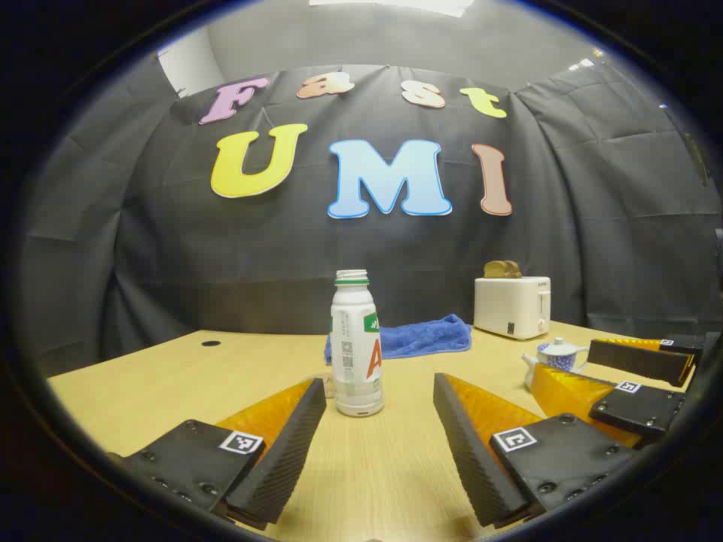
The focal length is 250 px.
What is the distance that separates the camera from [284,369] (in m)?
0.43

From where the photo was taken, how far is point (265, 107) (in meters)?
0.70

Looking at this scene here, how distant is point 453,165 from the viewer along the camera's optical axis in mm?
704

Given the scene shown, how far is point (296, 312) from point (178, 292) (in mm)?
464

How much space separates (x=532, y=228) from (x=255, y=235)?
94.1 centimetres

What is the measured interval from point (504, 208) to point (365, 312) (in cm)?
72.6

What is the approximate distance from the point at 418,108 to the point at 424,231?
1.906ft

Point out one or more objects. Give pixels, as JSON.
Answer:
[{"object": "wooden table", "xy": [139, 385]}, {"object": "white water bottle", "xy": [355, 354]}]

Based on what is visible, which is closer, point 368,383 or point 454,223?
point 368,383

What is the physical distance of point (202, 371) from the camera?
0.38 metres

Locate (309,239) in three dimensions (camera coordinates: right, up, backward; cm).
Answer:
(-15.1, 10.3, -68.4)

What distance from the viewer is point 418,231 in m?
0.69

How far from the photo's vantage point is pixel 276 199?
2.253 ft

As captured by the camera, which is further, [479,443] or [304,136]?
[304,136]

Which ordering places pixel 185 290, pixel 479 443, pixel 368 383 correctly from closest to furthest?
pixel 479 443 → pixel 368 383 → pixel 185 290

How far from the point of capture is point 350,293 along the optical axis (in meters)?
0.27

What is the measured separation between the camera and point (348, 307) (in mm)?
263

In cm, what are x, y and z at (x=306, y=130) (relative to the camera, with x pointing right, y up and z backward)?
(-19.8, 56.0, -69.8)
